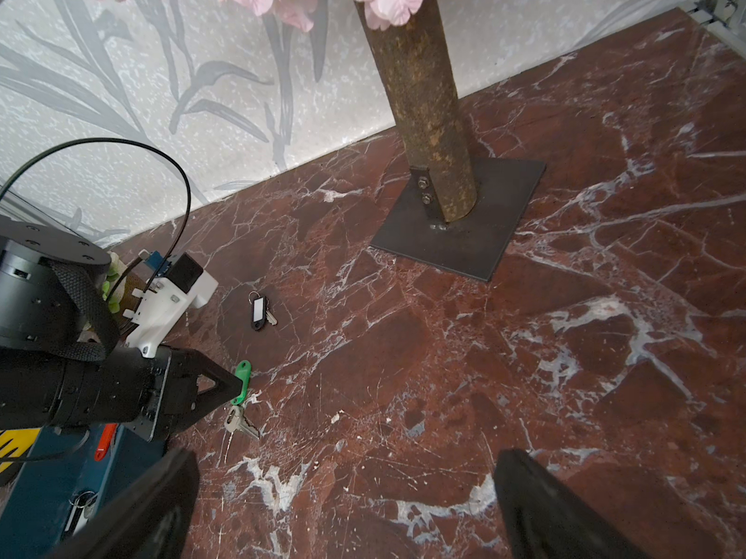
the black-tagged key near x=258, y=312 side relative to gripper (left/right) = left
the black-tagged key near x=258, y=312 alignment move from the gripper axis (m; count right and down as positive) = (-0.12, 0.13)
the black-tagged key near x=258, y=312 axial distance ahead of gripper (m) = 0.28
